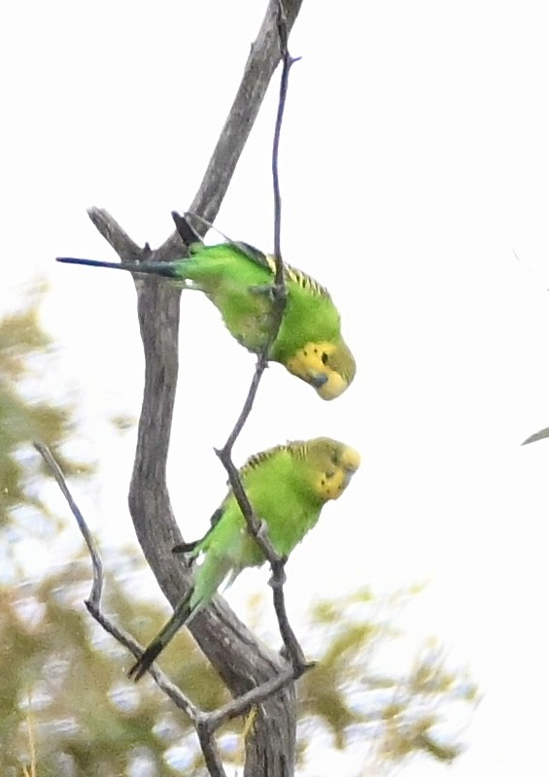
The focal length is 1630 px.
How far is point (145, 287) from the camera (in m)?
0.948
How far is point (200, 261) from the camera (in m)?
0.886
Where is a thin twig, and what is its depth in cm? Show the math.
Location: (259, 371)
Opposite edges: (279, 2), (293, 672)
Span in the image = √((293 − 279)² + (672 − 2)²) = 670 px
Actual span ≈ 34.0 cm
Depth = focal length × actual span ÷ span in the image = 1630 × 34.0 ÷ 670 = 82.7 cm
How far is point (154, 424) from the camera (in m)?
0.961
